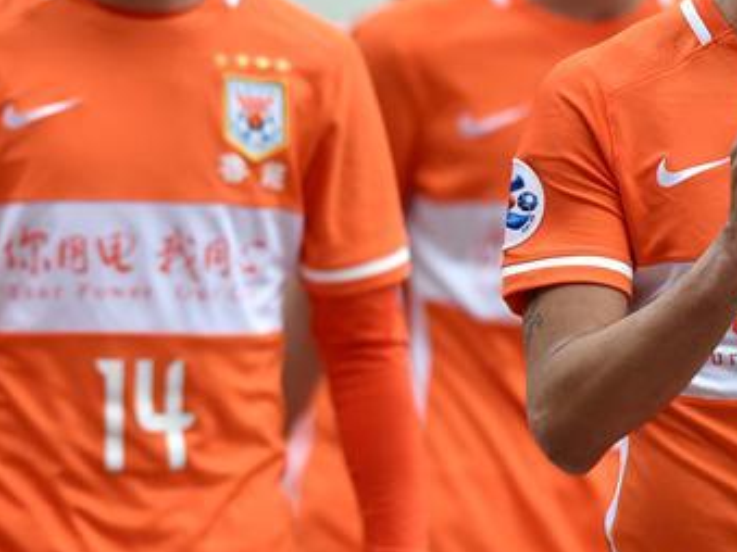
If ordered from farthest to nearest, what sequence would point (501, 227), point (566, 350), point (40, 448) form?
point (501, 227) → point (40, 448) → point (566, 350)

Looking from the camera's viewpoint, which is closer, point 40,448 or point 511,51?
point 40,448

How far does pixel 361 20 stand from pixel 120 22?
2.58 m

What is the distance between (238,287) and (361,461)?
58 centimetres

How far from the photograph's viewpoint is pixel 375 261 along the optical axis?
37.0 ft

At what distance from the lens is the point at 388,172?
11.5 meters

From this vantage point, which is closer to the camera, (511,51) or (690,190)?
(690,190)

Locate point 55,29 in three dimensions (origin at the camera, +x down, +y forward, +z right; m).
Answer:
(-0.43, 10.98, -0.55)

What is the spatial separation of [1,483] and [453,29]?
2733mm

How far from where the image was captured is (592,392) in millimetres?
8553

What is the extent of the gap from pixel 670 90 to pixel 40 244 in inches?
74.1

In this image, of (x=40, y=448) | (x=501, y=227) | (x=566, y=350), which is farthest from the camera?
(x=501, y=227)

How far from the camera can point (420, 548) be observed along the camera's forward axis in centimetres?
1139

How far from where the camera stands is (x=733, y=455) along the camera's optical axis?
9.16m

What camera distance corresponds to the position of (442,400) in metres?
13.0

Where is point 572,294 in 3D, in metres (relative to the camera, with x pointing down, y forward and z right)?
(0.03, 8.92, 0.29)

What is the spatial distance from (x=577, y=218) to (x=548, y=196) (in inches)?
2.8

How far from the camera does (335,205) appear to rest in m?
11.3

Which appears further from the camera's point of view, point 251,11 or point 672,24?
point 251,11

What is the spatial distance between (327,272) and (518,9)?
2093mm

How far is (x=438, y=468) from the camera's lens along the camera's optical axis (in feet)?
42.3

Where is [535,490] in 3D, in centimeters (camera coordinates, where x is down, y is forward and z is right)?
(43, 1267, 34)

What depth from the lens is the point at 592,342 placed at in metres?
8.60
